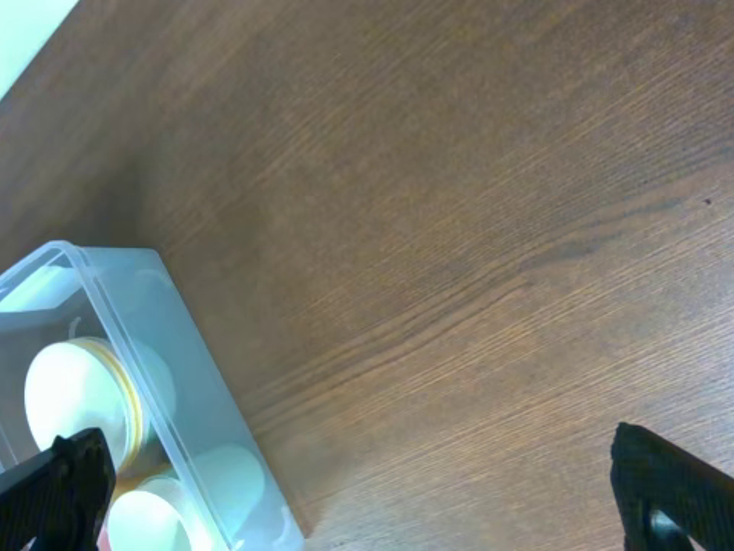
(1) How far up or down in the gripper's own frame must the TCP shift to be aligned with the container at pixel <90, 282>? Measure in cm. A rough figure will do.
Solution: Down by 8 cm.
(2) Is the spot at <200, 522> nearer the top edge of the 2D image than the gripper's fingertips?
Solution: No.
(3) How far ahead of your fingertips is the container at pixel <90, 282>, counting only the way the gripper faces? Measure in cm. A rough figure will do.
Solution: About 25 cm.
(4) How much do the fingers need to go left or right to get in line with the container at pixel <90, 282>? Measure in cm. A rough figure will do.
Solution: Left by 19 cm.
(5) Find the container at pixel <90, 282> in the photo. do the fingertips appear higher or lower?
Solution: Lower.
